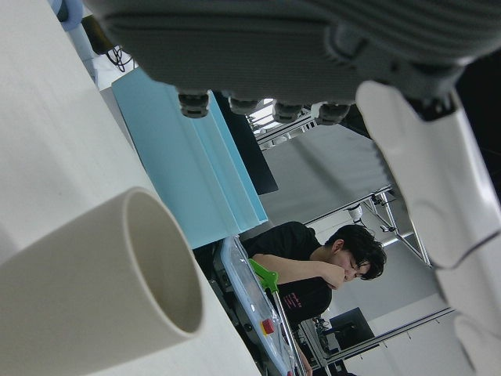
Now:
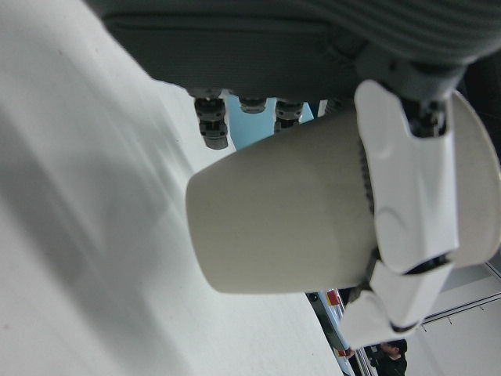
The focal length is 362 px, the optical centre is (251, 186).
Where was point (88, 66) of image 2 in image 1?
[12, 159]
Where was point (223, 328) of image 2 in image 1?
out of view
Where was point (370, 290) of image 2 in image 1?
on the gripper
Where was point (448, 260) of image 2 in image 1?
on the gripper
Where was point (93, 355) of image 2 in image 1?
out of view
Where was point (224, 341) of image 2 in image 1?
out of view
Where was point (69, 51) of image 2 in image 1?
out of view
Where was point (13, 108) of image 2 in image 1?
out of view
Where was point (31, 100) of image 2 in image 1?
out of view
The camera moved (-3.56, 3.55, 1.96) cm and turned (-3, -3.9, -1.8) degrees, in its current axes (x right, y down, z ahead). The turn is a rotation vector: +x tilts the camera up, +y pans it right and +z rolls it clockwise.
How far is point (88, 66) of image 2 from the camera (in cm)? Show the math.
Match in image 1: (12, 159)
Lens distortion: small
With the camera's turn undone = (12, 159) rotated by (3, 3.9, 1.8) degrees = (46, 134)
Parallax in y = 134 - 66 = 68 px
Pixels from centre = 134 - 186 = -52 px
Depth = (focal length * move down - pixels from centre * move ahead) / parallax = (362 * 3.55 - (-52) * 1.96) / 68 = (1285.1 - (-101.92)) / 68 = 1387.02 / 68 = 20.4 cm
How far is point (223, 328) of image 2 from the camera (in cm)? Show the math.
Match in image 1: out of view, so can't triangulate
Depth by eye: about 24.2 cm
